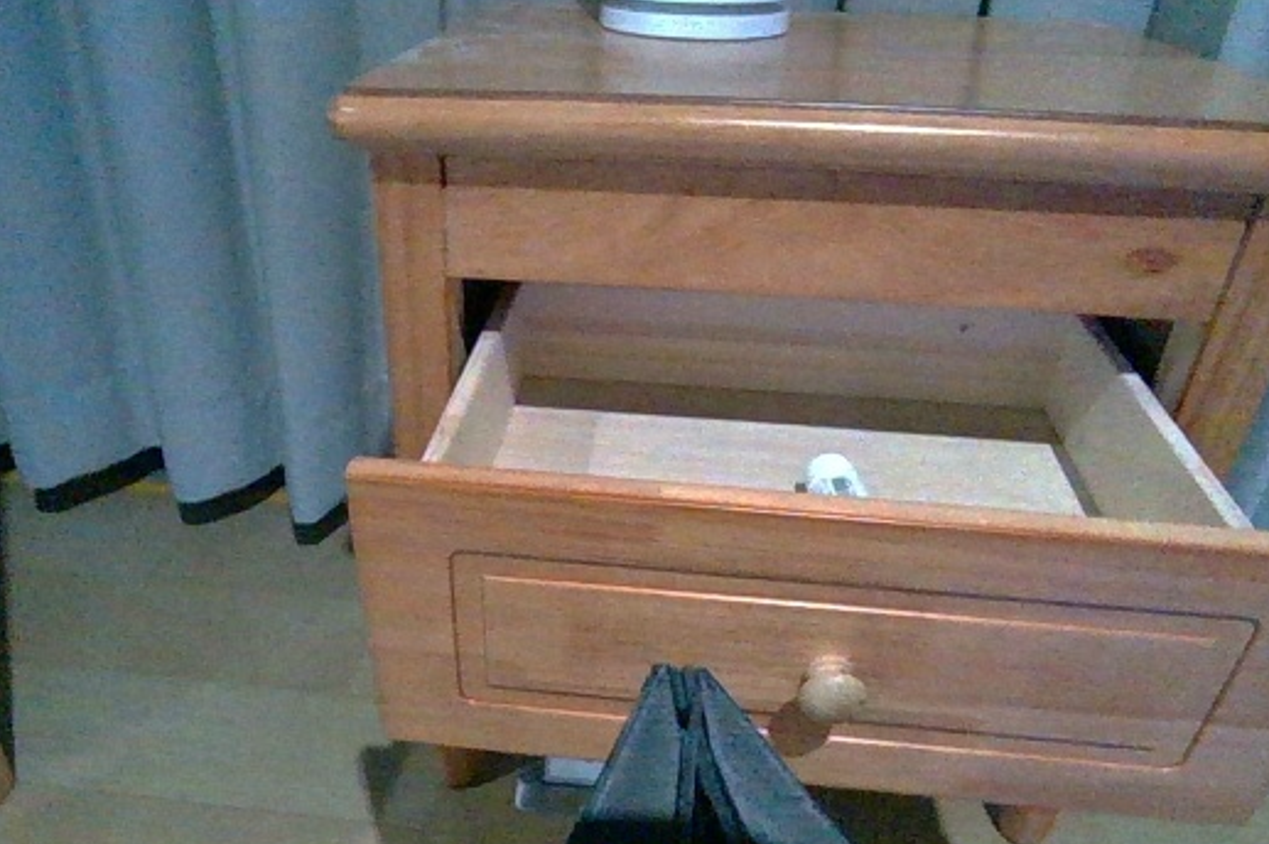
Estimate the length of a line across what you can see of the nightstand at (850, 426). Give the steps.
Physical size ≈ 44.6 cm
Opposite edges: (395, 418), (1244, 433)
Size in the image = √((1244 - 395)² + (433 - 418)²) = 849 px
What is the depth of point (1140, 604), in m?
0.348
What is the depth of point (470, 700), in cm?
41.2
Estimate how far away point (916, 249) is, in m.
0.461
